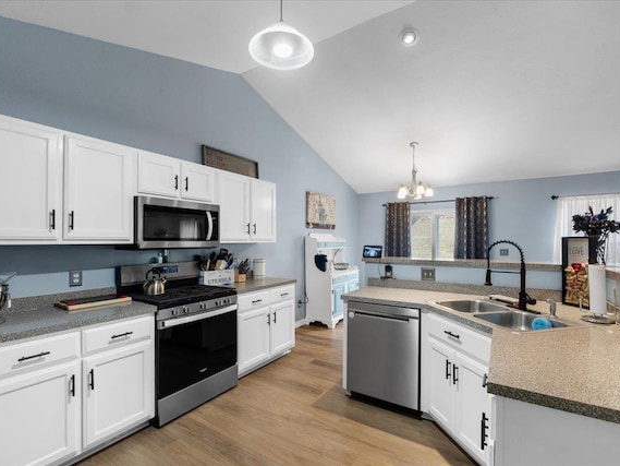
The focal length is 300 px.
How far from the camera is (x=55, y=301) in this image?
7.42 feet

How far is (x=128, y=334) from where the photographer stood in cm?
205

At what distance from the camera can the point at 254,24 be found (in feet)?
8.30

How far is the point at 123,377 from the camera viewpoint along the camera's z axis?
202 centimetres

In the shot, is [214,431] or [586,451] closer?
[586,451]

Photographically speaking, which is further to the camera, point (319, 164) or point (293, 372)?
point (319, 164)

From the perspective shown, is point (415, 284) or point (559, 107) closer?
point (415, 284)

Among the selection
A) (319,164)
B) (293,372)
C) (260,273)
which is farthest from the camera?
(319,164)

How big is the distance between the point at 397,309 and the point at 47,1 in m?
3.21

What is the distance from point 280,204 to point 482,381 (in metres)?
3.41

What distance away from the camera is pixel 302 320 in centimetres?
477

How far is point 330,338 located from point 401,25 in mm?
3766

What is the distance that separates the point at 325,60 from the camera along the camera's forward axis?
11.3 feet

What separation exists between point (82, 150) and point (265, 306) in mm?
2049

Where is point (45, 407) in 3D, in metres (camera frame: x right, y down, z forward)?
(-1.46, 0.96, 1.69)

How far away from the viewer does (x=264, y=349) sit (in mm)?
3150

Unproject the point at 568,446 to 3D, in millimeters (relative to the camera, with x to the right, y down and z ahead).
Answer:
(734, 606, 821)

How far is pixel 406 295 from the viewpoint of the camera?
2490mm

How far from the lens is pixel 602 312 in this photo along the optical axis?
158cm

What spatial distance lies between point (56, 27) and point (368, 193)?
5.74 m

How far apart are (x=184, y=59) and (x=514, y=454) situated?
387cm

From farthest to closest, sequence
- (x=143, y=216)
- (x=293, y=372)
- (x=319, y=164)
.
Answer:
(x=319, y=164) > (x=293, y=372) > (x=143, y=216)

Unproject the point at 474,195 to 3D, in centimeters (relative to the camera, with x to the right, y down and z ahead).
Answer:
(321, -72, 568)
